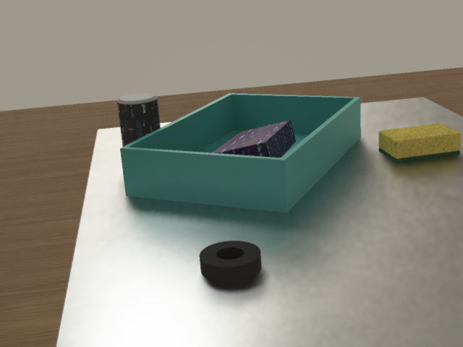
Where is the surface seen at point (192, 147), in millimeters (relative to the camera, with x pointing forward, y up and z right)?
(1206, 46, -69)

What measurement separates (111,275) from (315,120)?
0.61m

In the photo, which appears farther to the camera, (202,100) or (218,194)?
(202,100)

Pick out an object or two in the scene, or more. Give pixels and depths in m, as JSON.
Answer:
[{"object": "sponge", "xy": [419, 142], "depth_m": 1.102}]

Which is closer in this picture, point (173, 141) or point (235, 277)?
point (235, 277)

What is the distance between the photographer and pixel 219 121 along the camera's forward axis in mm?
1296

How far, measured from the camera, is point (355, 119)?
1217mm

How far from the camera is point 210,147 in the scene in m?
1.25

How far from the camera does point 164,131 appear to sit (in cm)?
111.7

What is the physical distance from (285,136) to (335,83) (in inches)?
188.47

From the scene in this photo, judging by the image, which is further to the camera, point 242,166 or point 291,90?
point 291,90

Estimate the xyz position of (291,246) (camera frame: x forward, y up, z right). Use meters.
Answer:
(0.834, -0.088, 0.072)

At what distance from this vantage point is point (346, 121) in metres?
1.17

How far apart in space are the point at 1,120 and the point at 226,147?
182.07 inches

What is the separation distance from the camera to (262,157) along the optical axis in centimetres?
92.9

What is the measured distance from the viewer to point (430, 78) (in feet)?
18.69

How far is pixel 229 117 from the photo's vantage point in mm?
1334

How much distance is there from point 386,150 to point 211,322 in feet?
1.86
